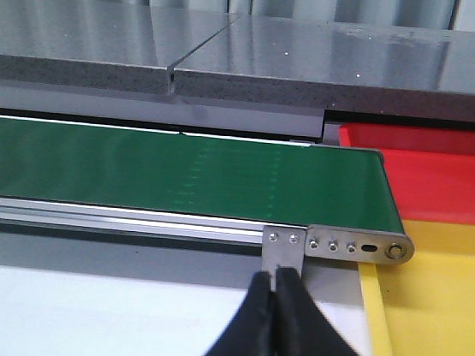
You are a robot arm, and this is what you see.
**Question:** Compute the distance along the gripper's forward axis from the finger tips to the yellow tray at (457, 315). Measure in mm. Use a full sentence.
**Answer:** Depth-wise, along the approach, the yellow tray lies in front of the fingers by 184 millimetres.

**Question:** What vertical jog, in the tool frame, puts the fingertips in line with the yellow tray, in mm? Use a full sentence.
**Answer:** Seen from the wrist camera, the yellow tray sits off the gripper axis vertically, at 143 millimetres down.

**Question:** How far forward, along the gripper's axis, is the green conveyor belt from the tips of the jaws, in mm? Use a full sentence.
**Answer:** Looking down the gripper's axis, the fingertips are behind the green conveyor belt by 271 millimetres.

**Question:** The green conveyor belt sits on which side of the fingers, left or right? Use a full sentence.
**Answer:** Horizontally, the green conveyor belt is offset from the gripper to the left.

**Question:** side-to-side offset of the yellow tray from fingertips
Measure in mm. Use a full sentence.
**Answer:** The sideways correction needed to align the end effector with the yellow tray is 144 millimetres to the right.

